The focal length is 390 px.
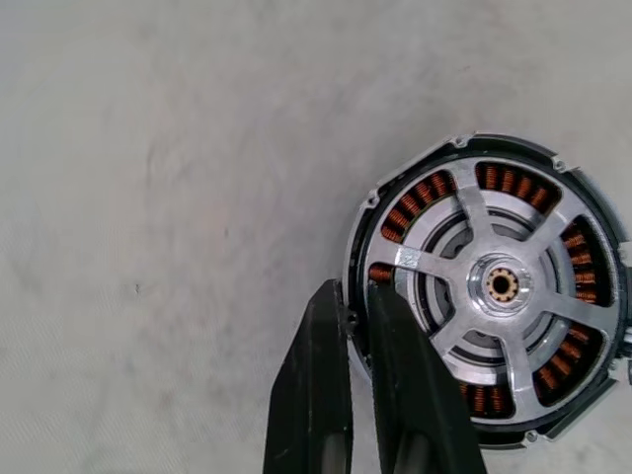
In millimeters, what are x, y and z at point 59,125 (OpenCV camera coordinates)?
(-91, -40, 141)

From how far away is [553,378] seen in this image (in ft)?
0.346

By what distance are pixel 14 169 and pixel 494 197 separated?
15.8 cm

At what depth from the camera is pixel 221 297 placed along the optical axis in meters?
0.141

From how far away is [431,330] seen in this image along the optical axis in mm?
109

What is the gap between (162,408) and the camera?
0.132m

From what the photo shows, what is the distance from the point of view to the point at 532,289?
104 mm

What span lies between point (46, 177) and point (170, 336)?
7.2 cm

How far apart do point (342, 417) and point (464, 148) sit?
0.265 feet

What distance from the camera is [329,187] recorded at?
0.153m

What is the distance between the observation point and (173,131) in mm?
147

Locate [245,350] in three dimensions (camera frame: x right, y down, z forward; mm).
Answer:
(-24, 41, 140)

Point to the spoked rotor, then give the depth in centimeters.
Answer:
(498, 285), 10.5 centimeters

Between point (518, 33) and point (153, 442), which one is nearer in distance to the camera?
point (153, 442)

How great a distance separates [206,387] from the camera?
0.136 metres

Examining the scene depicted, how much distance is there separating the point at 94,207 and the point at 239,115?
0.063 meters

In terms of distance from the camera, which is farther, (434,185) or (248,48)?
(248,48)

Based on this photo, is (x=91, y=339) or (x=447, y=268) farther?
(x=91, y=339)
